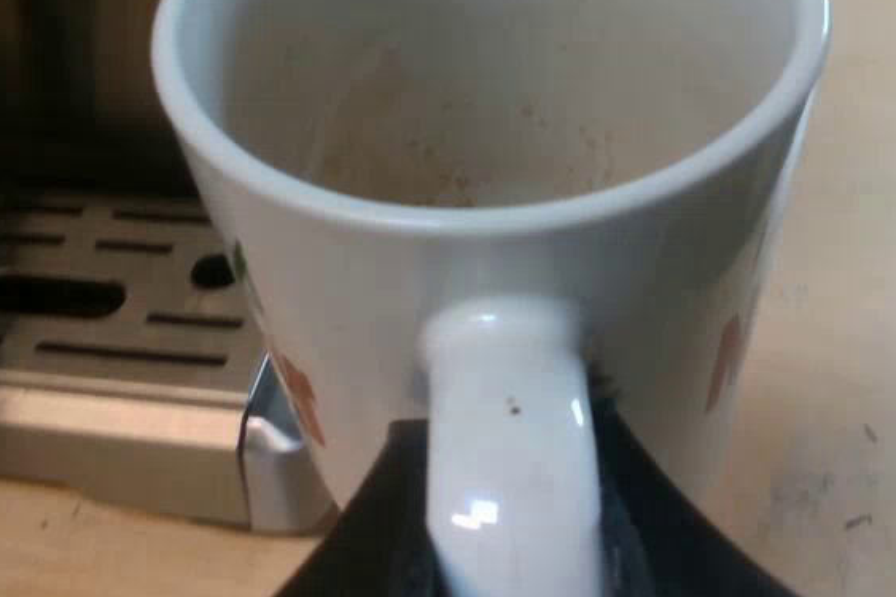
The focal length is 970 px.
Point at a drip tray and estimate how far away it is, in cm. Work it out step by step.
Location: (96, 293)
Endpoints: (149, 199), (149, 511)
Size in the image = 511 - 199 = 312 px
Actual size ≈ 11.6 cm
Depth = focal length * actual size / size in the image = 970 * 11.6 / 312 = 36.1 cm
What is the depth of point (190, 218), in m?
0.367
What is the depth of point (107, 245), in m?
0.360
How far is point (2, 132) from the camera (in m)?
0.394
